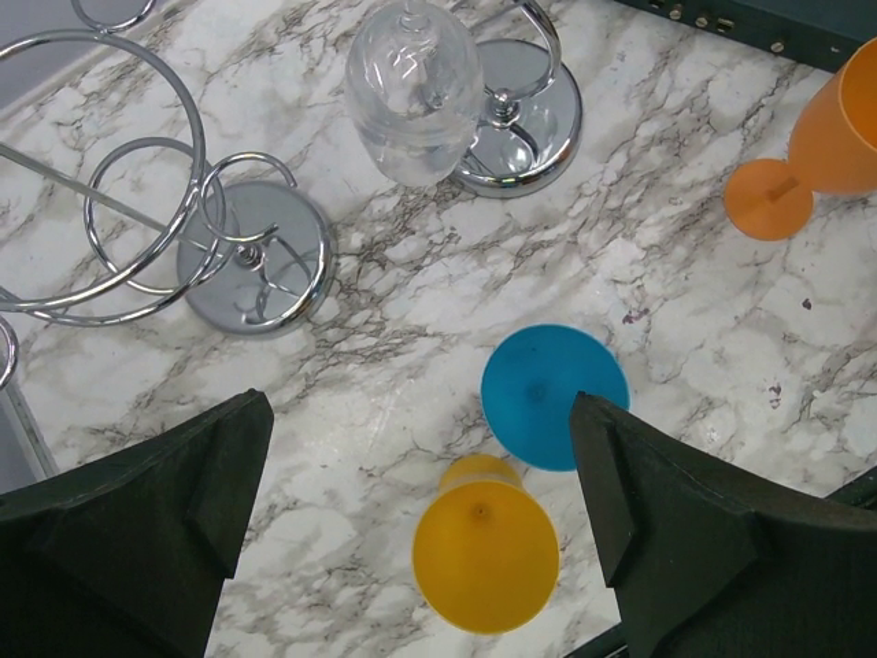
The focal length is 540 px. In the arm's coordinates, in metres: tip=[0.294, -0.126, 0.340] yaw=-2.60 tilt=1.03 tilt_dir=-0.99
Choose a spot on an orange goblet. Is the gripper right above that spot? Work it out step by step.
Orange goblet: pixel (832, 144)
Going straight down, the gripper lands at: (461, 413)
Offset right in the image ≈ 0.236 m
Offset up in the image ≈ 0.161 m
Image right, in the arm's axes = (cos(yaw), sin(yaw)) = (cos(-2.60), sin(-2.60)) = (-0.857, -0.516)
Image up, in the arm's axes = (-sin(yaw), cos(yaw)) = (0.516, -0.857)
Move = offset right × image right + offset up × image up = 0.236 × (-0.857, -0.516) + 0.161 × (0.516, -0.857) = (-0.119, -0.260) m
Goal = tip + move = (0.294, -0.126) + (-0.119, -0.260) = (0.175, -0.386) m
Distance to move = √((-0.119)² + (-0.260)²) = 0.286 m
Lined up (within 0.02 m)? 0.286 ≥ 0.02, so no
